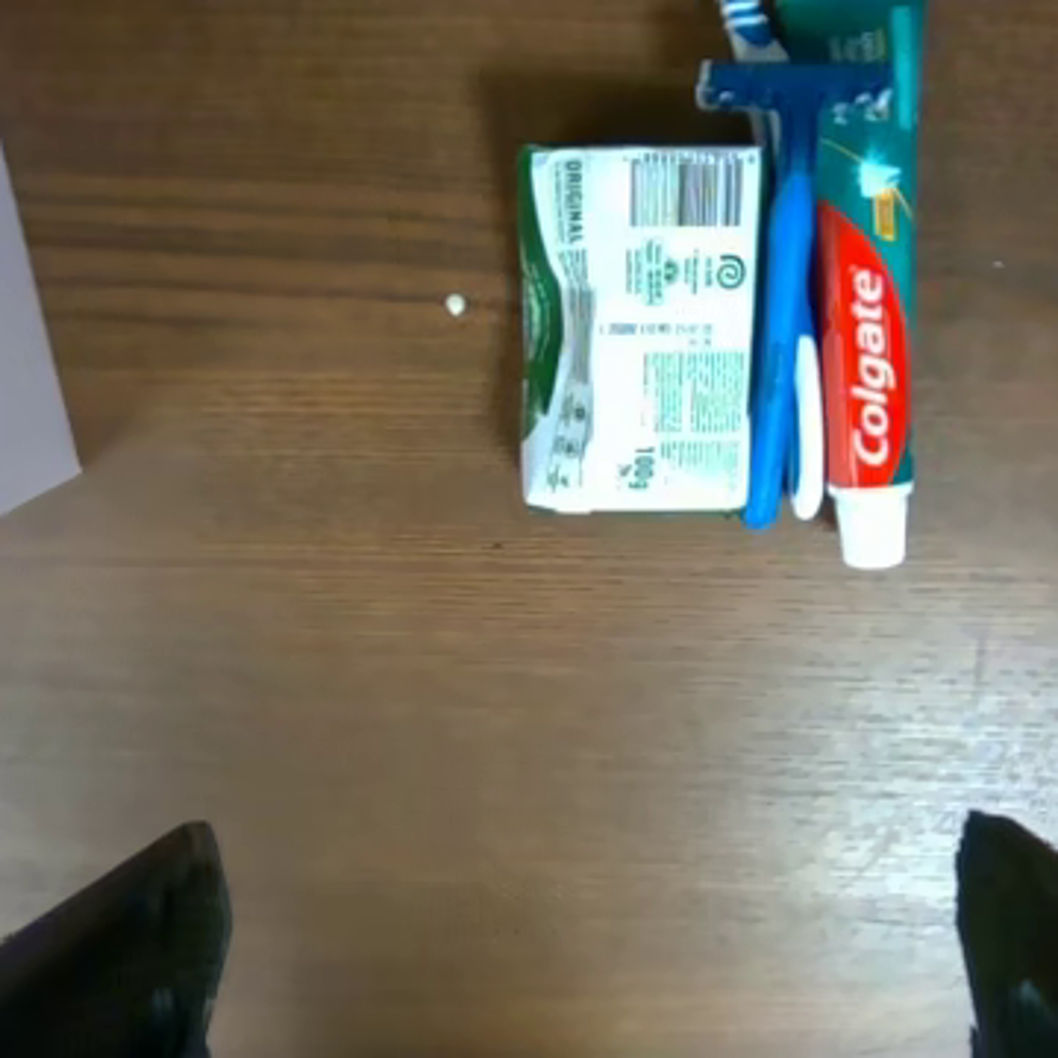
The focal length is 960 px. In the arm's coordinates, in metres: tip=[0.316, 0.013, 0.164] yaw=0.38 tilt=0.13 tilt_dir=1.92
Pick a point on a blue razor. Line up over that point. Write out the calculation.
Blue razor: at (789, 89)
Spot straight below the gripper: (569, 488)
Error right in the picture ≈ 0.049 m
Error up in the picture ≈ 0.091 m
Picture right, in the arm's axes = (cos(yaw), sin(yaw)) = (cos(0.38), sin(0.38)) = (0.929, 0.371)
Picture up, in the arm's axes = (-sin(yaw), cos(yaw)) = (-0.371, 0.929)
Move = error right * picture right + error up * picture up = 0.049 * (0.929, 0.371) + 0.091 * (-0.371, 0.929) = (0.012, 0.103) m
Target = tip + move = (0.316, 0.013) + (0.012, 0.103) = (0.328, 0.116) m
Distance to move = sqrt(0.012^2 + 0.103^2) = 0.104 m
Already lined up (within 0.02 m)? 0.104 >= 0.02, so no
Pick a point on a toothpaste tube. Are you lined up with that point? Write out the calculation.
Toothpaste tube: at (865, 368)
Spot straight below the gripper: (569, 488)
Error right in the picture ≈ 0.073 m
Error up in the picture ≈ 0.028 m
Picture right, in the arm's axes = (cos(yaw), sin(yaw)) = (cos(0.38), sin(0.38)) = (0.929, 0.371)
Picture up, in the arm's axes = (-sin(yaw), cos(yaw)) = (-0.371, 0.929)
Move = error right * picture right + error up * picture up = 0.073 * (0.929, 0.371) + 0.028 * (-0.371, 0.929) = (0.057, 0.053) m
Target = tip + move = (0.316, 0.013) + (0.057, 0.053) = (0.373, 0.066) m
Distance to move = sqrt(0.057^2 + 0.053^2) = 0.078 m
Lined up (within 0.02 m)? 0.078 >= 0.02, so no
